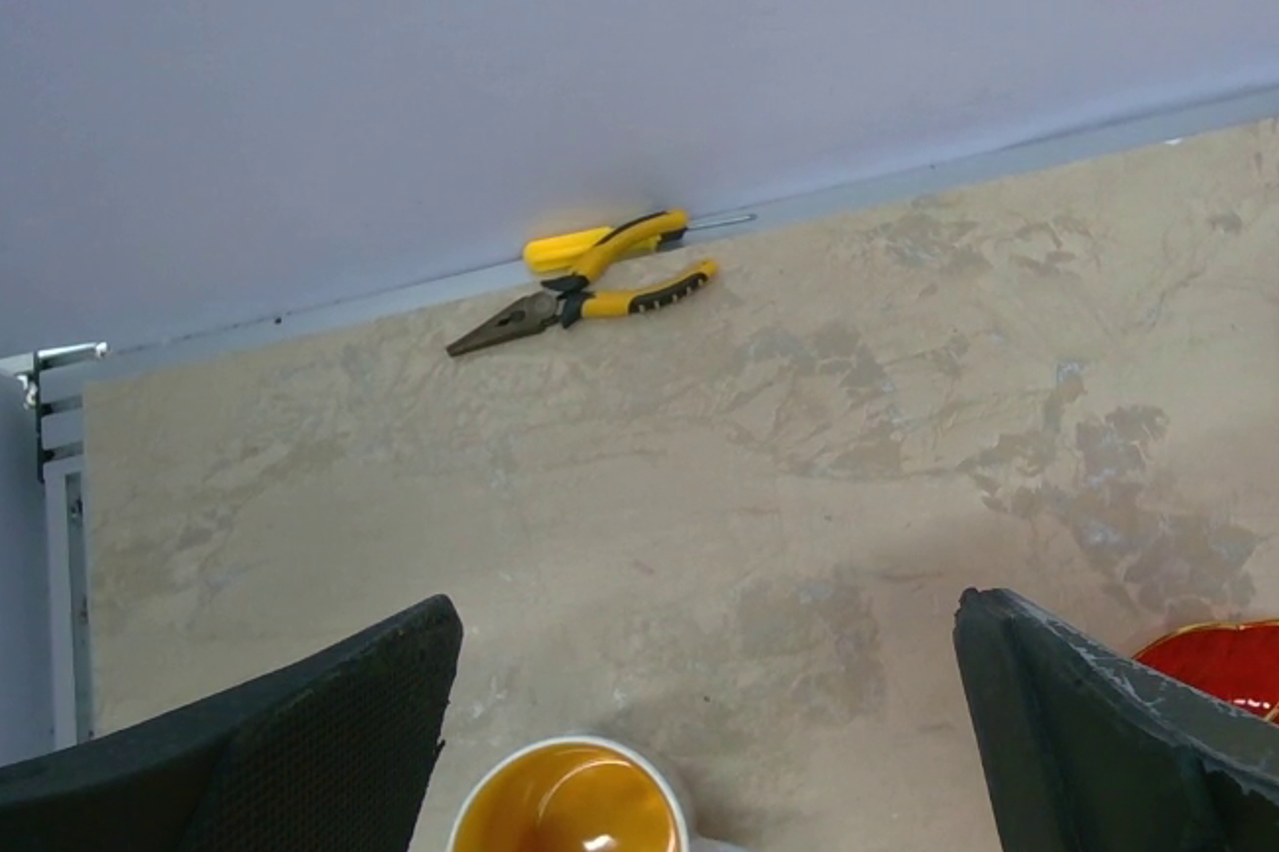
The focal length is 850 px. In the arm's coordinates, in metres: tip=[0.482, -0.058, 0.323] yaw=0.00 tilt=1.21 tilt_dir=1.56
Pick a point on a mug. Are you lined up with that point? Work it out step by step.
Mug: at (577, 851)
Spot straight below the gripper: (726, 736)
Offset right in the image ≈ -0.070 m
Offset up in the image ≈ -0.054 m
Image right, in the arm's axes = (cos(yaw), sin(yaw)) = (cos(0.00), sin(0.00)) = (1.000, 0.000)
Image up, in the arm's axes = (-sin(yaw), cos(yaw)) = (0.000, 1.000)
Move = offset right × image right + offset up × image up = -0.070 × (1.000, 0.000) + (-0.054) × (0.000, 1.000) = (-0.070, -0.054) m
New position = tip + move = (0.482, -0.058) + (-0.070, -0.054) = (0.412, -0.112) m
Length of the move = √((-0.070)² + (-0.054)²) = 0.088 m
Lined up (within 0.02 m)? 0.088 ≥ 0.02, so no
